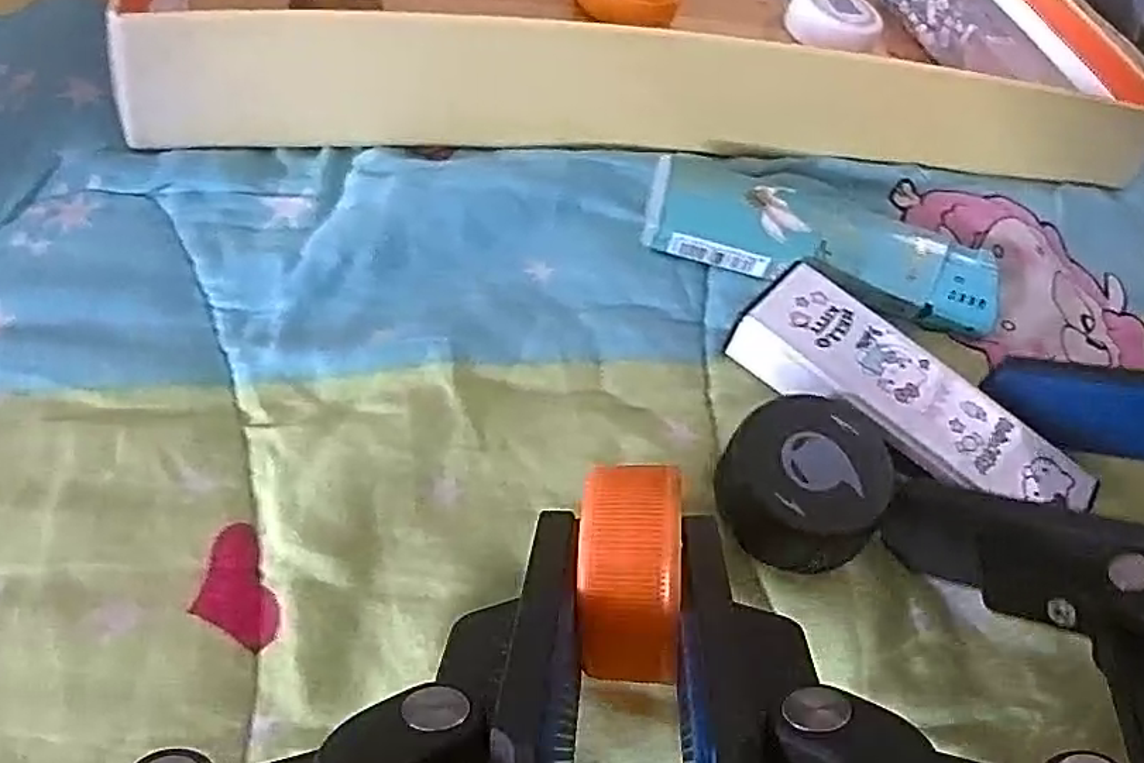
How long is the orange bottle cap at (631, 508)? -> 2.8 centimeters
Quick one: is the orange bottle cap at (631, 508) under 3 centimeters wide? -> yes
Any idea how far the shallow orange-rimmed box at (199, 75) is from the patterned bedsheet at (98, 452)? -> 7.8 centimeters
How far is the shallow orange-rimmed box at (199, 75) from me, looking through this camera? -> 15.3 centimeters
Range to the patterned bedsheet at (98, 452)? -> 11.8 centimeters
